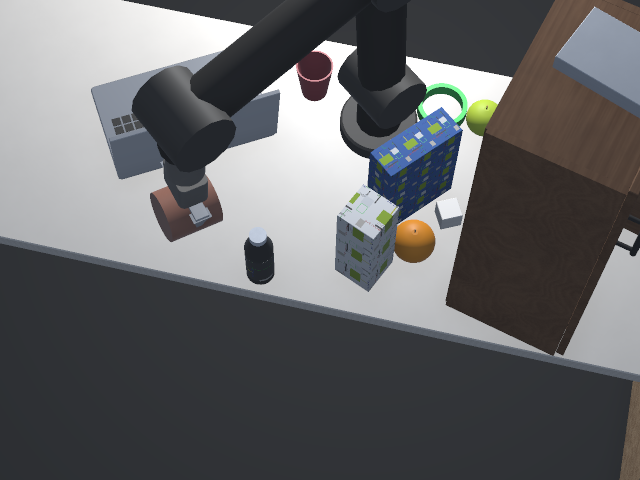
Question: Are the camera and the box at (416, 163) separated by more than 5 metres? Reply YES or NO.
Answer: NO

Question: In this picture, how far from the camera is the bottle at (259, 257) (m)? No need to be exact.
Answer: 2.2 metres

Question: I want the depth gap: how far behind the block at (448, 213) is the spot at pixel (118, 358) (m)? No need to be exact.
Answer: 0.7 metres

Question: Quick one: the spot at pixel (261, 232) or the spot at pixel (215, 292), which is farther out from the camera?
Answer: the spot at pixel (215, 292)

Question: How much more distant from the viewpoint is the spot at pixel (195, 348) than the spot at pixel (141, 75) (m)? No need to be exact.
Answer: 0.5 metres

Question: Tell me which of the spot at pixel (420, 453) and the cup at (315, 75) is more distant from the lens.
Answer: the spot at pixel (420, 453)

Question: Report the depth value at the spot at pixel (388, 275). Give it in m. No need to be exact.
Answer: 2.3 metres

